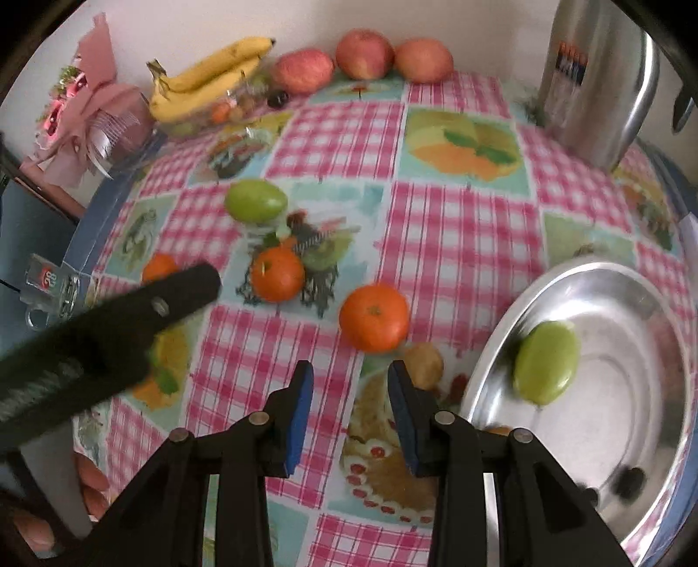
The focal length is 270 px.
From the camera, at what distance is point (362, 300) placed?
13.9 centimetres

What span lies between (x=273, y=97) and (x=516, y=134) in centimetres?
28.9

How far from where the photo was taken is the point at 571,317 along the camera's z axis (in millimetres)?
134

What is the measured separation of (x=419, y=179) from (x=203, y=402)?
24.2cm

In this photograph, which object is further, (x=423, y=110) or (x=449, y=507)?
(x=423, y=110)

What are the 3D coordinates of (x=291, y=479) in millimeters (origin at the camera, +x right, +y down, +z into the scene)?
(-37, 117, 142)

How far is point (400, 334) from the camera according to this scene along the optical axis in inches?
5.45

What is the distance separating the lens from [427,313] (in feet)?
0.528

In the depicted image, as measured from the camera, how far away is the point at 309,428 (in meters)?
0.153

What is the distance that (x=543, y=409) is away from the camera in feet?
0.411

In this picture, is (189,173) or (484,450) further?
(189,173)

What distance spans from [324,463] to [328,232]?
0.160m

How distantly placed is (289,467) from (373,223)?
164mm

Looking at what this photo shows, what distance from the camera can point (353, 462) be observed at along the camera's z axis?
14.1 centimetres

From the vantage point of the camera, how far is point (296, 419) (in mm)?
81

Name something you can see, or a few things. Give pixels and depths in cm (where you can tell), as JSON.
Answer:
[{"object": "steel bowl", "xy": [655, 436]}, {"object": "orange", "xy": [373, 317], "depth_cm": 13.5}, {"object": "checked tablecloth", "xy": [458, 244], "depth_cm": 17.0}]

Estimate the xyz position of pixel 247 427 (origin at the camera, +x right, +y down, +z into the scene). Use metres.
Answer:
(-0.031, 0.039, 0.071)

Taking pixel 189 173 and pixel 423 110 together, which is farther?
pixel 189 173
